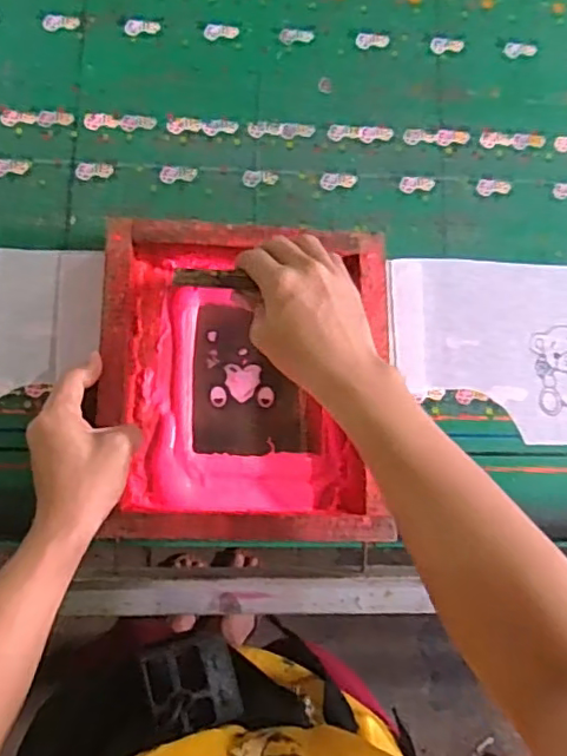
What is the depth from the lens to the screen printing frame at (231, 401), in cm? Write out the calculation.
Edge pixels: (243, 227), (243, 541)
Physical size parallel to the image plane ≈ 26.7 cm
Size in the image = 541 - 227 = 314 px
Focal length ≈ 660 px
Depth = focal length · physical size / size in the image = 660 · 26.7 / 314 = 56.1 cm
